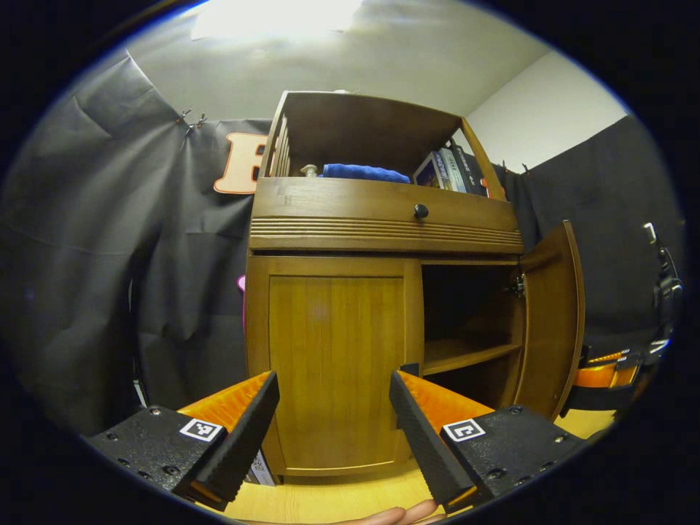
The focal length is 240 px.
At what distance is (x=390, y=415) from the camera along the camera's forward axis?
29.9 cm

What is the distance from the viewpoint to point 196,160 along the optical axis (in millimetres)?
666

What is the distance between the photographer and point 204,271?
0.602 meters

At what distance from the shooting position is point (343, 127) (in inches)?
25.57

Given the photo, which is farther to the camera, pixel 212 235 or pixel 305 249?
pixel 212 235

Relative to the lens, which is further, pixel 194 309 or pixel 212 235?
pixel 212 235

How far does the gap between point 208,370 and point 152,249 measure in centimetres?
44.5

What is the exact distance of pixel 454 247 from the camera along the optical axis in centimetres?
37.1

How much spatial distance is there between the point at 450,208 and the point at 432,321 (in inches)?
17.31

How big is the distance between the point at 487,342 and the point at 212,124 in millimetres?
1321

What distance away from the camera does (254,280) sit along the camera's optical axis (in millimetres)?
308

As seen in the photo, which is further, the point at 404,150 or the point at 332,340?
the point at 404,150

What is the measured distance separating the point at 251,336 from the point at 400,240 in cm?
27.3

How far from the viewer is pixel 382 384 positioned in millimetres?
310

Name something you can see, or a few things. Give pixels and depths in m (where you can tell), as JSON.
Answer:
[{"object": "inner shelf", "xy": [464, 354], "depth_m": 0.417}, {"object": "shoe cabinet", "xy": [380, 219], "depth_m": 0.361}, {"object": "drawer knob", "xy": [421, 211], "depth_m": 0.357}, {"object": "blue cloth", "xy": [362, 173], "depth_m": 0.405}, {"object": "light wooden tabletop", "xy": [315, 503]}]

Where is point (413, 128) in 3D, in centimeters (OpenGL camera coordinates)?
(22.1, 51.3, -64.9)

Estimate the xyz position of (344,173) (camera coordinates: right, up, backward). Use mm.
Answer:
(-8, 185, -398)

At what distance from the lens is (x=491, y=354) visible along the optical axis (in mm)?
375
